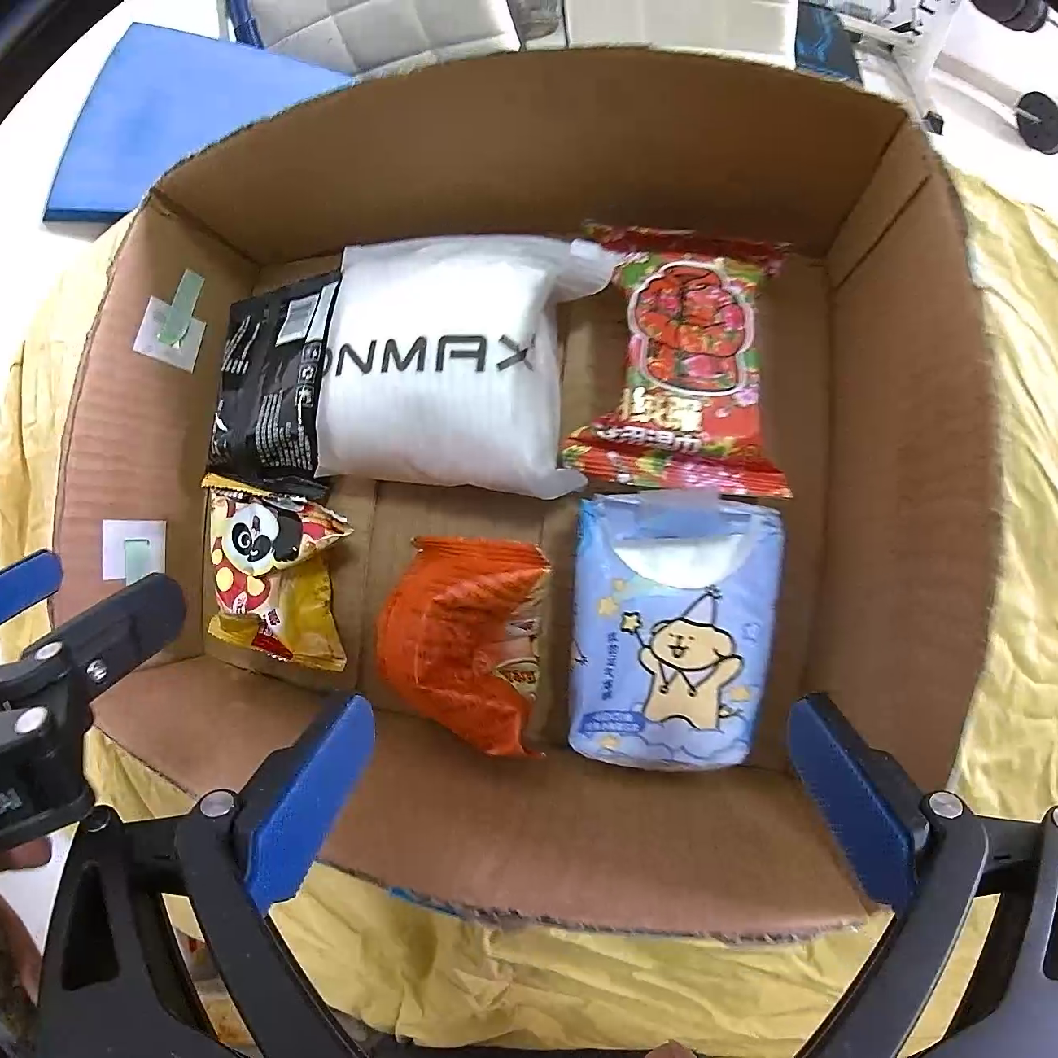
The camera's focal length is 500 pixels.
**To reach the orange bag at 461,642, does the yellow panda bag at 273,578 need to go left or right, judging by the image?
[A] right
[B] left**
[A] right

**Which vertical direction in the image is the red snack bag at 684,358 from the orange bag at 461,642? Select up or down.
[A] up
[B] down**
[A] up

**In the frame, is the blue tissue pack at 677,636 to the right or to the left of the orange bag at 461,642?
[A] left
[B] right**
[B] right

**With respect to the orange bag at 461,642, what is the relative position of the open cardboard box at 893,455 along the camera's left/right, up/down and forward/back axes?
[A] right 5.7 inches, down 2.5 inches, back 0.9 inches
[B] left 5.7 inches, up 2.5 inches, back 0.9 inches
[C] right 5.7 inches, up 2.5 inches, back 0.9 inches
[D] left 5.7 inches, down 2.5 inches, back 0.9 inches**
[C] right 5.7 inches, up 2.5 inches, back 0.9 inches

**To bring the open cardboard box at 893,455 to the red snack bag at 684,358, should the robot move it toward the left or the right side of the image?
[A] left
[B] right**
[A] left

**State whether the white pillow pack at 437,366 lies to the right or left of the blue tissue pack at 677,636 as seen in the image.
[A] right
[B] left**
[B] left

